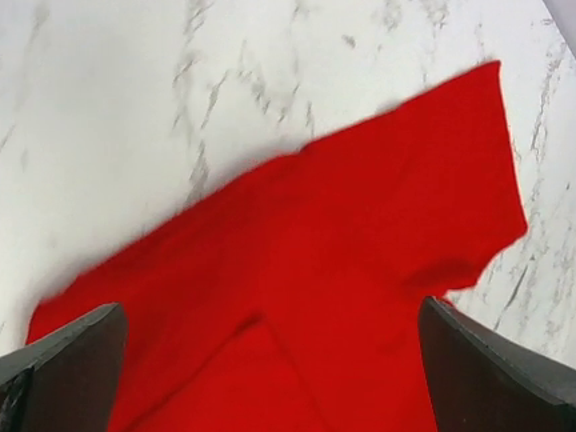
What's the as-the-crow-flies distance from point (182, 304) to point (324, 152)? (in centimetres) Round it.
14
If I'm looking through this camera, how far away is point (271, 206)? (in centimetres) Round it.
34
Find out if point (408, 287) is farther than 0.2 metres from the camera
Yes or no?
yes
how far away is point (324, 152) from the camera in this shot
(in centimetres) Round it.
36
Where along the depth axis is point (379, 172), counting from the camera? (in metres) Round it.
0.39
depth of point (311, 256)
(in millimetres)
365
